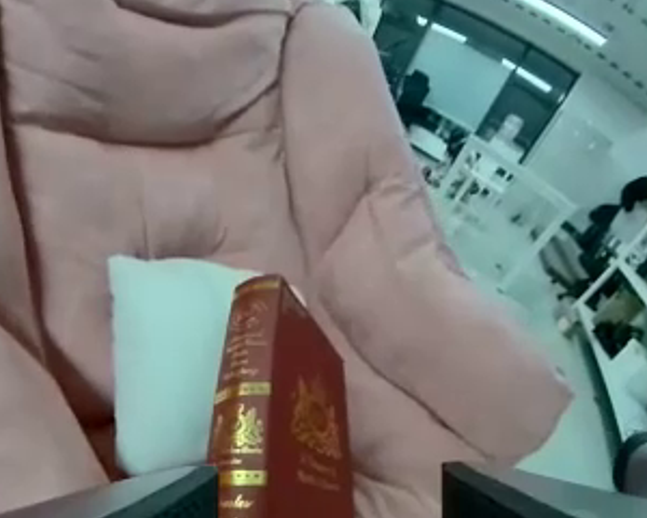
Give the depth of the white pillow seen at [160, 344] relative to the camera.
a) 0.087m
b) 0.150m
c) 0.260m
c
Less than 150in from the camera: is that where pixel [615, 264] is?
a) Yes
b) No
a
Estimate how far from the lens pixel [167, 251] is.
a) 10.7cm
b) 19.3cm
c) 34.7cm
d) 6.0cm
c
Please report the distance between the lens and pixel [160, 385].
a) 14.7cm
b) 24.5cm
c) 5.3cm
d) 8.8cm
b
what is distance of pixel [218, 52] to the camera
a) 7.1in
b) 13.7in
b
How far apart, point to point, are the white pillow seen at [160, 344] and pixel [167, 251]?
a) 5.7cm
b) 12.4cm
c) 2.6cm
b
